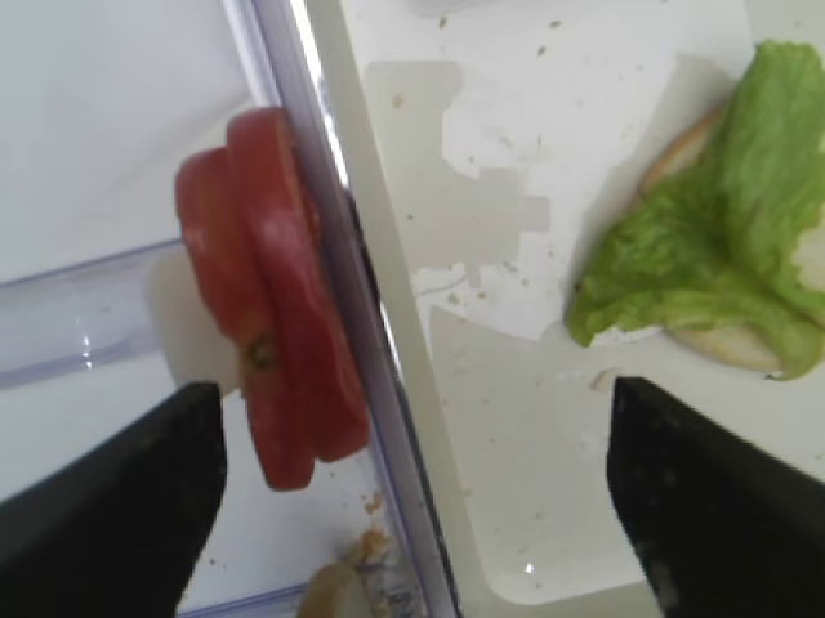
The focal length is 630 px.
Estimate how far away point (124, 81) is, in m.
0.188
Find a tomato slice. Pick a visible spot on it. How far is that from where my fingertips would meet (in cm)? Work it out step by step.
Where the fingertips would meet: pixel (419, 424), depth ≈ 12.1 cm
Tomato slice: pixel (227, 271), depth ≈ 14.5 cm
Forward = object depth - fingertip depth = 14.5 - 12.1 = 2.4 cm
Right of the fingertips ≈ -4.4 cm
Down from the fingertips ≈ -3.0 cm
Straight-line distance = √(forward² + right² + down²) = √(2.4² + (-4.4)² + (-3.0)²) = 5.8 cm
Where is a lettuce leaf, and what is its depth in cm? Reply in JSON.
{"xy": [698, 258], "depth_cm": 18.8}
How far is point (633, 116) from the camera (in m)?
0.192
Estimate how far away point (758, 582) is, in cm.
7.4
